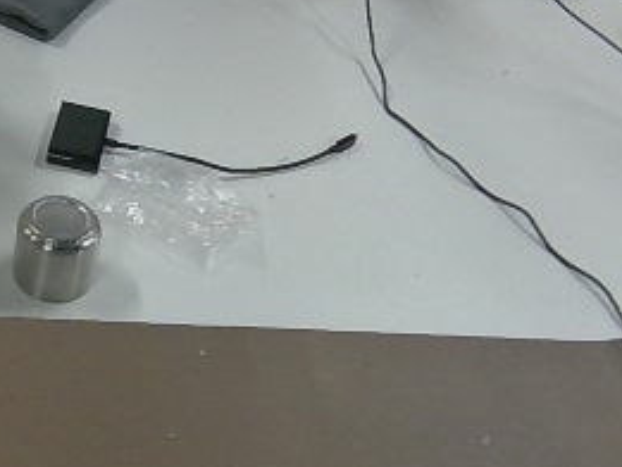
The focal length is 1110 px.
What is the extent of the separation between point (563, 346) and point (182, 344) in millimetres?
237

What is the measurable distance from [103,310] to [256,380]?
184mm

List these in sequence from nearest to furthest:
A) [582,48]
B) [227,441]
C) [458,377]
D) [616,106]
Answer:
[227,441], [458,377], [616,106], [582,48]

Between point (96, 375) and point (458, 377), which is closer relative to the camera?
point (96, 375)

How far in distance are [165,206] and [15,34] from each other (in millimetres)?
245

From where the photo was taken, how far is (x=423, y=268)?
2.861ft

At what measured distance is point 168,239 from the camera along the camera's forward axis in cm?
81.8

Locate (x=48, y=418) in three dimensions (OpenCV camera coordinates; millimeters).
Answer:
(-131, 93, 543)

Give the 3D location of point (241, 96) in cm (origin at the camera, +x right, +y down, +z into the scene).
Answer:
(-6.1, -12.1, 98.2)

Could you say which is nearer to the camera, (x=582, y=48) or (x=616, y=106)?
(x=616, y=106)

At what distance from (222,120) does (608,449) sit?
0.448m

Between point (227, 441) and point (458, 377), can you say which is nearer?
point (227, 441)

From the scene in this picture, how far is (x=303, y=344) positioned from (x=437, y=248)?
28.8 centimetres

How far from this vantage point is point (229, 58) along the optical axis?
3.358 ft

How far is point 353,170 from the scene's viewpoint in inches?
37.17

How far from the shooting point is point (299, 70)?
1.040m

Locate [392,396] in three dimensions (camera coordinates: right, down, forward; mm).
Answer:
(44, 90, 620)

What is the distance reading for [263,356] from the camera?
0.616 meters

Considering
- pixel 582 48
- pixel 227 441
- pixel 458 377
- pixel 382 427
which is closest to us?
pixel 227 441

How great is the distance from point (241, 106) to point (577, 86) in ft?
1.217

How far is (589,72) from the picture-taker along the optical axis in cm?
117.9

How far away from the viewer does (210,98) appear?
3.170ft

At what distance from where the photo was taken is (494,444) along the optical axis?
0.616 meters
